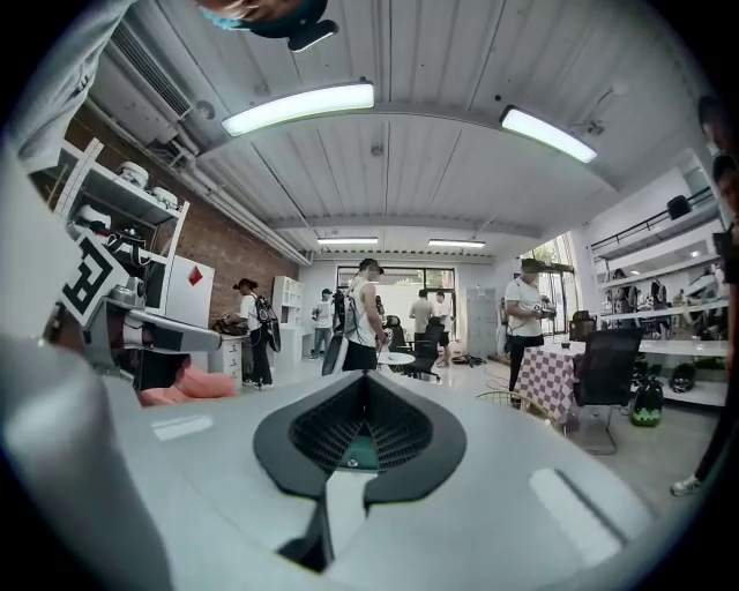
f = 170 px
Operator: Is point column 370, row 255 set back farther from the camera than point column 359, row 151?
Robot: Yes.
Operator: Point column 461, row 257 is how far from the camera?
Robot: Around 15.3 ft.
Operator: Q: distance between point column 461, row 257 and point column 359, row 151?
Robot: They're about 13.5 ft apart.
